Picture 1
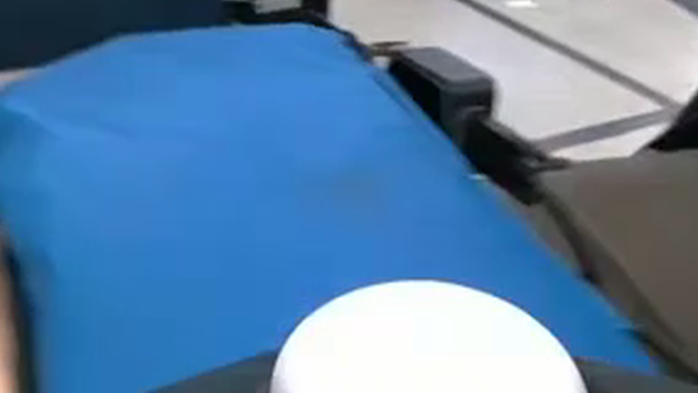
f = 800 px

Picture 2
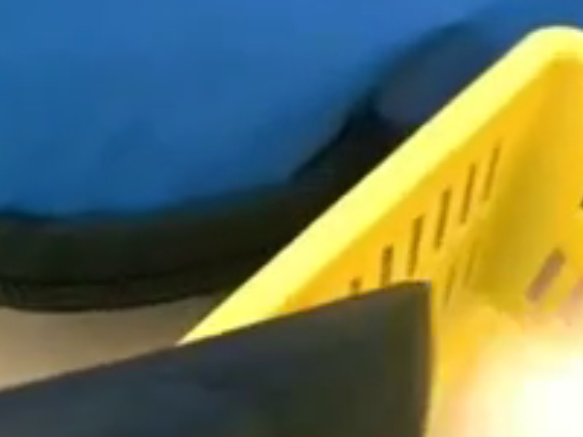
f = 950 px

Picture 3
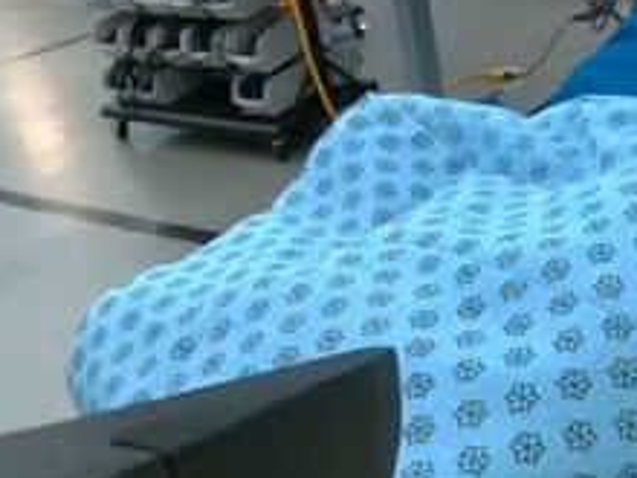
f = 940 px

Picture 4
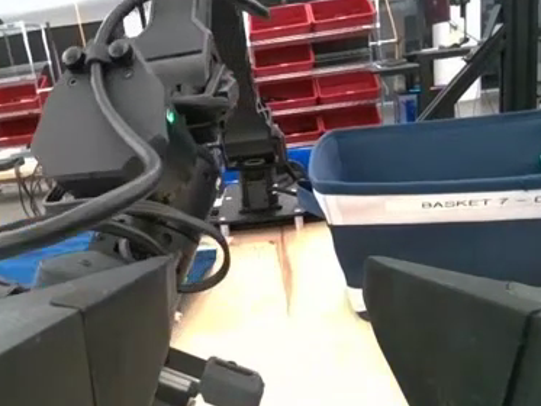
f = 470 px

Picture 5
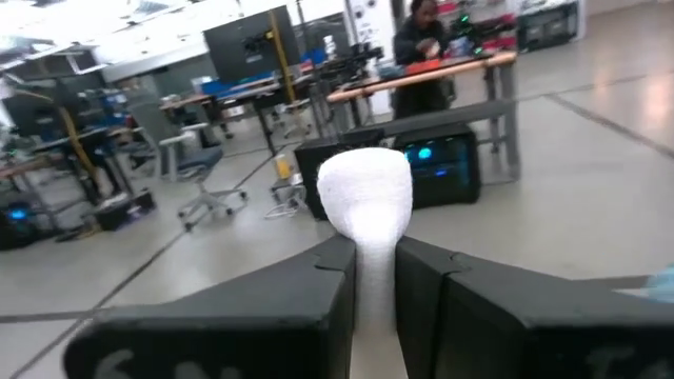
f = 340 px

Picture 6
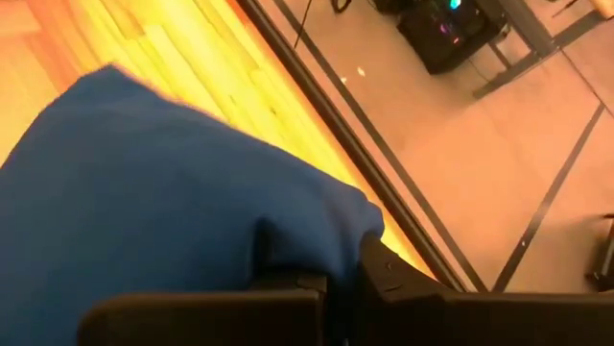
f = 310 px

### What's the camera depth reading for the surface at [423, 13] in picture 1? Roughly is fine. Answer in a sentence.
The surface at [423, 13] in picture 1 is at a depth of 2936 mm.

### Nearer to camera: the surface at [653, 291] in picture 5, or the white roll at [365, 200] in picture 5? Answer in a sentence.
Looking at the surface at [653, 291] in picture 5 and the white roll at [365, 200] in picture 5, what sits nearer the lens is the white roll at [365, 200] in picture 5.

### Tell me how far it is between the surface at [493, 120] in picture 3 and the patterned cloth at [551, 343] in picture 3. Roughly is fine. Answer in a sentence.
The patterned cloth at [551, 343] in picture 3 lies at a distance from the surface at [493, 120] in picture 3 of about 177 mm.

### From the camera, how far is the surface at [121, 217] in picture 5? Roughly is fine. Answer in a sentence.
From where the picture was taken, the surface at [121, 217] in picture 5 is about 3589 mm away.

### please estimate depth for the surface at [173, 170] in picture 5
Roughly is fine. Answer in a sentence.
Looking through the camera, the surface at [173, 170] in picture 5 is about 2896 mm away.

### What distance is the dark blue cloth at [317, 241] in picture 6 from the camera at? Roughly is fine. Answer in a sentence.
The camera is separated from the dark blue cloth at [317, 241] in picture 6 by 82 mm.

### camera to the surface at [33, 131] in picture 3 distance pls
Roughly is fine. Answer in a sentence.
Judging by eye, the surface at [33, 131] in picture 3 is 3676 mm from the camera.

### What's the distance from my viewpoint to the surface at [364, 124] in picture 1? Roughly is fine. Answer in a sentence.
Seen from the camera, the surface at [364, 124] in picture 1 lies at a depth of 275 mm.

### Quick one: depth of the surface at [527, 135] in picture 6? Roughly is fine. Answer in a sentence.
The distance from the camera to the surface at [527, 135] in picture 6 is 2415 mm.

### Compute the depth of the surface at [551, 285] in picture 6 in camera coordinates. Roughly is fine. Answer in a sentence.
From where the picture was taken, the surface at [551, 285] in picture 6 is about 1785 mm away.

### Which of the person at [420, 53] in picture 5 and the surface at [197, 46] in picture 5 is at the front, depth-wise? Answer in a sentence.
From the camera's viewpoint, the closer of the person at [420, 53] in picture 5 and the surface at [197, 46] in picture 5 is the person at [420, 53] in picture 5.

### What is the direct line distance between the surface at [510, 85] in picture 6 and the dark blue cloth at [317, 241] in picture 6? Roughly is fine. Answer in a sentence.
Going straight from the surface at [510, 85] in picture 6 to the dark blue cloth at [317, 241] in picture 6 covers 3201 mm.

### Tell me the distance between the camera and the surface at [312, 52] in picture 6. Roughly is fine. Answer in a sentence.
The photo places the surface at [312, 52] in picture 6 at a depth of 1811 mm.

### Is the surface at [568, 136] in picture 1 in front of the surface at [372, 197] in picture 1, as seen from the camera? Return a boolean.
false

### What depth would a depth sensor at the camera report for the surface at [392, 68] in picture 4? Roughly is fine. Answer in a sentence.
The camera is separated from the surface at [392, 68] in picture 4 by 3507 mm.

